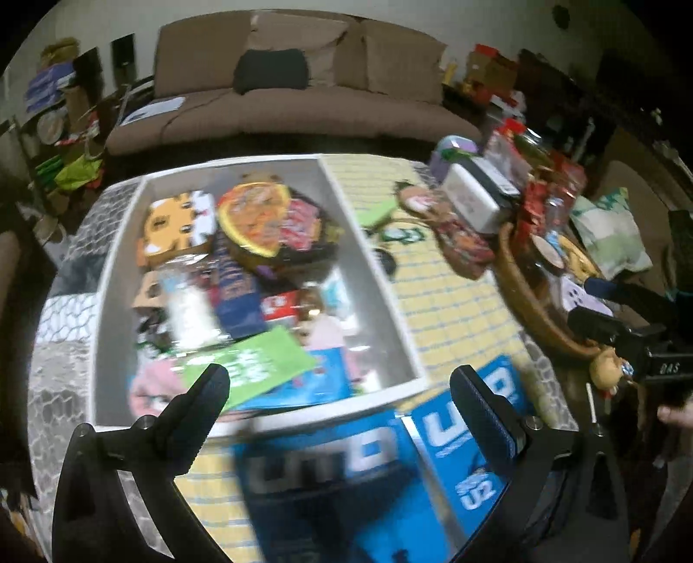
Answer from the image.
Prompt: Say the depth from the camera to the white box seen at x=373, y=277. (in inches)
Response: 11.5 inches

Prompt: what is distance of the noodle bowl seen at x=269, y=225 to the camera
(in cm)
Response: 32.1 centimeters

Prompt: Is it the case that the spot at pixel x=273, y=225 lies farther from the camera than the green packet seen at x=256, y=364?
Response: yes

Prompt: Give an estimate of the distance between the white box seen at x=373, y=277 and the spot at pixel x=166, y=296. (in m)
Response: 0.253 meters

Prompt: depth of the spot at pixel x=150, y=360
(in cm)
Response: 25.7 centimeters

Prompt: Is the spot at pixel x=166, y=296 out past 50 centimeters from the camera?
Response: no

